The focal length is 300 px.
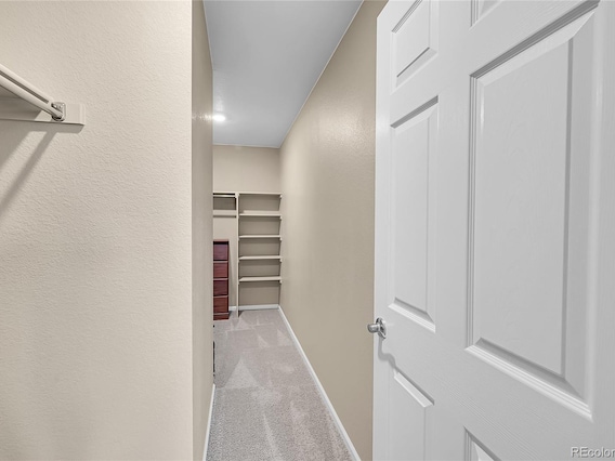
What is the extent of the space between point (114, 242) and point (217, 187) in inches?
140

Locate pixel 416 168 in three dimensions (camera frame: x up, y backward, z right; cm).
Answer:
(18, -86, 30)

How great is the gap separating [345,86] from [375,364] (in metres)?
1.59

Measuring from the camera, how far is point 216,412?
2.05 m

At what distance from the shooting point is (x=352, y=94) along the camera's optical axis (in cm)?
178

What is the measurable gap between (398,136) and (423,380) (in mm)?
706

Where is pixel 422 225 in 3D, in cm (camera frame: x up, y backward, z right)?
(1, -83, 31)

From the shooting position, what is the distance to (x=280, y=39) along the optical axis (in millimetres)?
1970

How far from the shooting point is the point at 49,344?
999 millimetres

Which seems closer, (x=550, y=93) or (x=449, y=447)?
(x=550, y=93)

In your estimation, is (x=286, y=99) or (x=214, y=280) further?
(x=214, y=280)

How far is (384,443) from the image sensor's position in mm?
1036

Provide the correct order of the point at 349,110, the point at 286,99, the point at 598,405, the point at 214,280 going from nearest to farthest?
the point at 598,405, the point at 349,110, the point at 286,99, the point at 214,280

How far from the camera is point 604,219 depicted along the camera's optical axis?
44 centimetres

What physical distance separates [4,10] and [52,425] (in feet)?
4.66

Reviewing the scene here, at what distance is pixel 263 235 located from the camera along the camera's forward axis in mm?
4645

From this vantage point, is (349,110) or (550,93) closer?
(550,93)

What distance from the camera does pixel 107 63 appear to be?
3.32 feet

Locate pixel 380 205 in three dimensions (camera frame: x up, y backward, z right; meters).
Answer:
(0.09, -1.06, 0.25)

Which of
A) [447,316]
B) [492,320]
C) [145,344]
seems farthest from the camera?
[145,344]

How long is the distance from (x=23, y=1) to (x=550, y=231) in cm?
162

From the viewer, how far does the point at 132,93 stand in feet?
3.38

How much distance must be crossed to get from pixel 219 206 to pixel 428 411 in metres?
4.14
